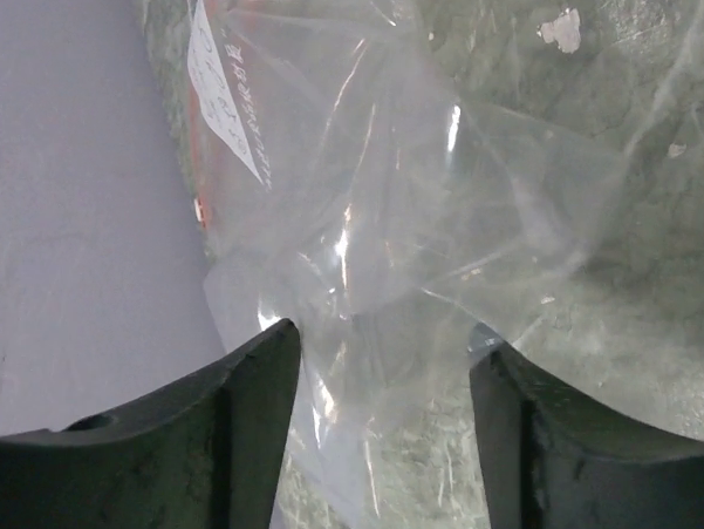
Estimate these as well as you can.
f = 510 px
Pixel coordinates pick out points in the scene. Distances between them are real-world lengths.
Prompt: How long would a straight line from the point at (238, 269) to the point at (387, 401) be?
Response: The distance is about 158 millimetres.

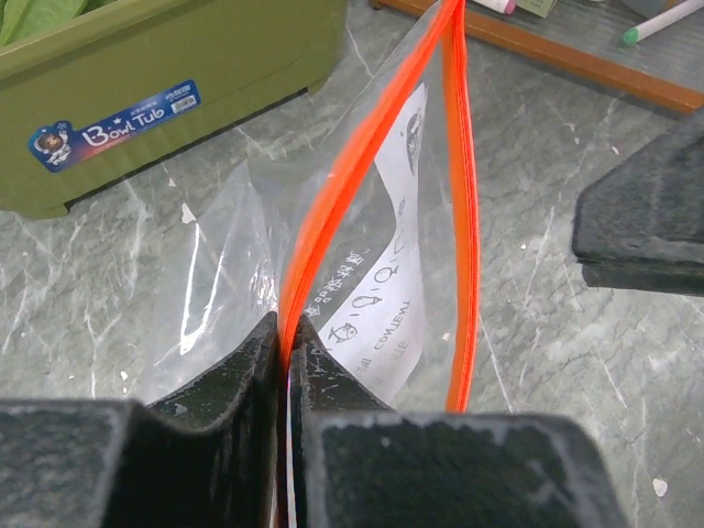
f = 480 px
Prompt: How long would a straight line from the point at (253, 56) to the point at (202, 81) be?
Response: The distance is about 43 millimetres.

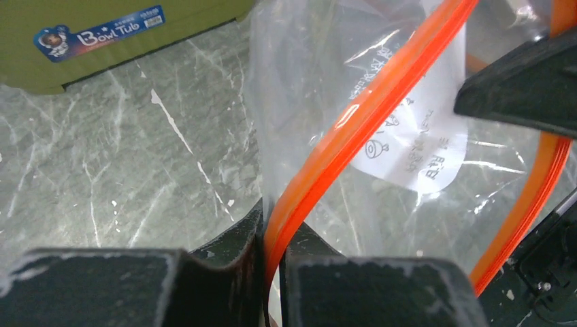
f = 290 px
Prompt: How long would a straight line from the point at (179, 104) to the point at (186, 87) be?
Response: The distance is about 26 millimetres.

